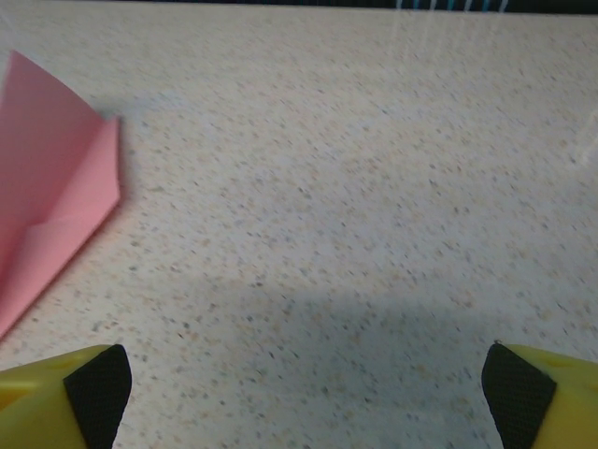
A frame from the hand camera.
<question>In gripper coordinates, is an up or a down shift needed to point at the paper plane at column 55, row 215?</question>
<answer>Down.</answer>
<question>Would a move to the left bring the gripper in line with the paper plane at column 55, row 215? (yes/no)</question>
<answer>Yes.</answer>
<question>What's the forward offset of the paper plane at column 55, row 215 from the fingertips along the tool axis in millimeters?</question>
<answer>Roughly 144 mm.</answer>
